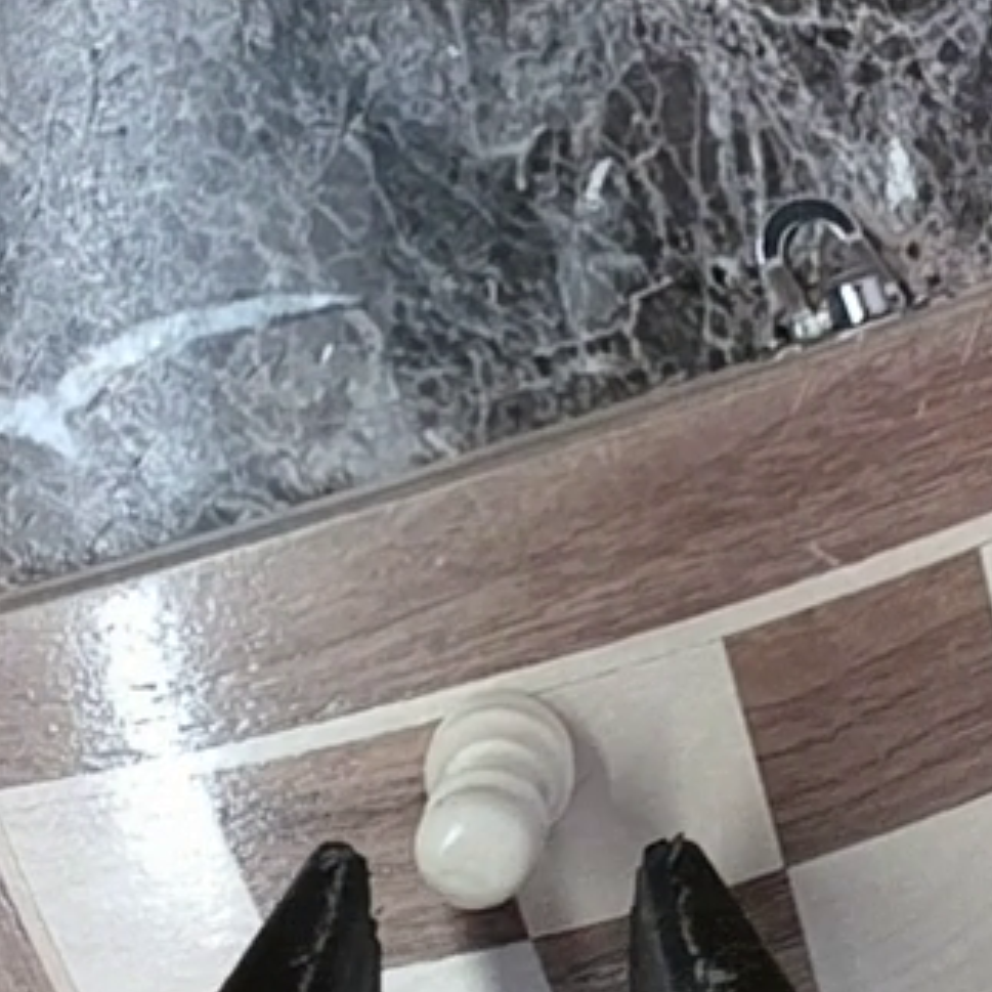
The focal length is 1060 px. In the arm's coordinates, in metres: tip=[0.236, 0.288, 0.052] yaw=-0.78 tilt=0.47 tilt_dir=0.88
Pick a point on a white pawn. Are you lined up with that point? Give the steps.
White pawn: at (496, 800)
Going straight down, the gripper lands at: (504, 890)
Offset right in the picture ≈ -0.001 m
Offset up in the picture ≈ 0.012 m
Picture right, in the arm's axes = (cos(yaw), sin(yaw)) = (cos(-0.78), sin(-0.78)) = (0.711, -0.703)
Picture up, in the arm's axes = (-sin(yaw), cos(yaw)) = (0.703, 0.711)
Move = offset right × picture right + offset up × picture up = -0.001 × (0.711, -0.703) + 0.012 × (0.703, 0.711) = (0.008, 0.009) m
Goal = tip + move = (0.236, 0.288) + (0.008, 0.009) = (0.244, 0.297) m
Distance to move = √(0.008² + 0.009²) = 0.012 m
Lined up (within 0.02 m)? 0.012 < 0.02, so yes
